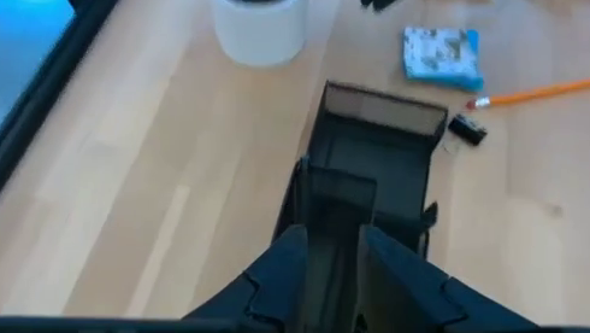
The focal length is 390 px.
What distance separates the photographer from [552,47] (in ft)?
1.41

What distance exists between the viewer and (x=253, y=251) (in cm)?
32.0

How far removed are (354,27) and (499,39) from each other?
0.16m

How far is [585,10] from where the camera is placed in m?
0.45

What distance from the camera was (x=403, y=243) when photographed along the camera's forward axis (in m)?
0.29

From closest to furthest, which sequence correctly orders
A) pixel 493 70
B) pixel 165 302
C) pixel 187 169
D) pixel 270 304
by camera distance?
pixel 270 304 → pixel 165 302 → pixel 187 169 → pixel 493 70

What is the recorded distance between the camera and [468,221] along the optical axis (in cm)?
33.7

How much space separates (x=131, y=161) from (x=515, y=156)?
14.09 inches

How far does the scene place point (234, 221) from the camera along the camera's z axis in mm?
331

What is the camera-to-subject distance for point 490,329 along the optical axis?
5.4 centimetres

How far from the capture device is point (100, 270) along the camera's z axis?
30.7 centimetres

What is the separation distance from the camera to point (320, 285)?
294mm

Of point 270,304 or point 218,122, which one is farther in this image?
point 218,122

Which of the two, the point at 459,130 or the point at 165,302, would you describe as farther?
the point at 459,130

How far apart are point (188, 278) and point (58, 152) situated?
0.17 meters

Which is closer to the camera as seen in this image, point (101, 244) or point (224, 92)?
point (101, 244)

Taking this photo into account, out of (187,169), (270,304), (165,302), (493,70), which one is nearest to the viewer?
(270,304)

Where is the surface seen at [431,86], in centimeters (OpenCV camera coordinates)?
(14.0, -8.2, 40.1)

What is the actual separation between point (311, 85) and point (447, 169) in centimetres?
15.6

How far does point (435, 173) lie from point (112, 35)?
1.199 ft

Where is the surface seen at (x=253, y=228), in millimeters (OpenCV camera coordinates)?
(-35, 53, 329)

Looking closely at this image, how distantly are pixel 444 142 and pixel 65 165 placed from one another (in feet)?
1.15

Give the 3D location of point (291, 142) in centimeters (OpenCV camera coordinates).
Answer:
(-0.3, -2.2, 36.9)
